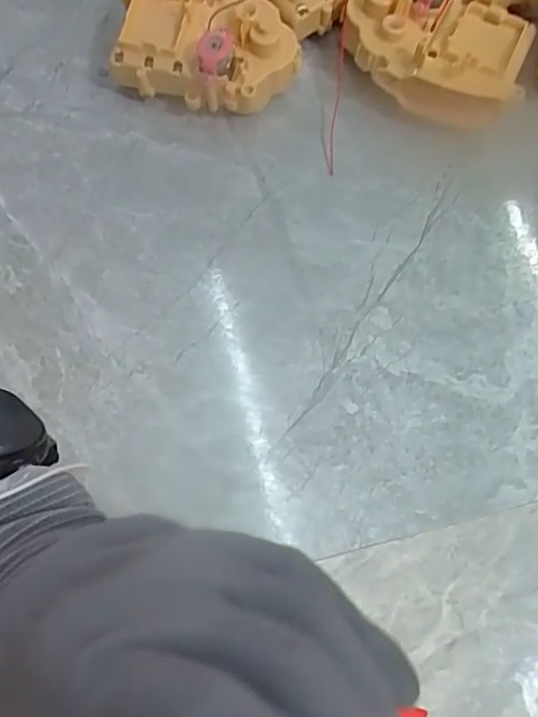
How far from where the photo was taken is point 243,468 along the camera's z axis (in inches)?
11.19

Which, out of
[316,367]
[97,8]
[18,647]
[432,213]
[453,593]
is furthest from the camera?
[97,8]

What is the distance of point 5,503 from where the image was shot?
0.593 ft

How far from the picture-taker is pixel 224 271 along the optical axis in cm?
32.3

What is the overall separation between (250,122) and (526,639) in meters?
0.293

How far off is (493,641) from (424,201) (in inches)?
8.64

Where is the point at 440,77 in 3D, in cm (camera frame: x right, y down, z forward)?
(8.9, -14.7, 33.8)

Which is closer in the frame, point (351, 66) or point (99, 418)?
point (99, 418)

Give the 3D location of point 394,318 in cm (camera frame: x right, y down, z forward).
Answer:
(6.3, -2.0, 31.5)

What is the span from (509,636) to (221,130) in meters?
0.290

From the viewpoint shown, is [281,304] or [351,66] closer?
[281,304]

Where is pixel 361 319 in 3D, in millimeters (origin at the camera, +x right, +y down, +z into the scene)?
(46, -19, 313)

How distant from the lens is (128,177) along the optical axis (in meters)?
0.341

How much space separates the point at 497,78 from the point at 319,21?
4.20 inches

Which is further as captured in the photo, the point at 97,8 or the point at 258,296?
the point at 97,8

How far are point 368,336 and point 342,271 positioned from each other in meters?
0.037

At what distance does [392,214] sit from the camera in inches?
13.26

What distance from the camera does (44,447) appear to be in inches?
7.96

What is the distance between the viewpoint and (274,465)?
0.285 metres

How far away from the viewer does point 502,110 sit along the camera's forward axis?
35.0 centimetres

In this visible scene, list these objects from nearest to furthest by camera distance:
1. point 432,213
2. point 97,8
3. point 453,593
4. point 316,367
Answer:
point 453,593
point 316,367
point 432,213
point 97,8

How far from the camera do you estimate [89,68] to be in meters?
0.368

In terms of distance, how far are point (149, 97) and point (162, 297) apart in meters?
0.119
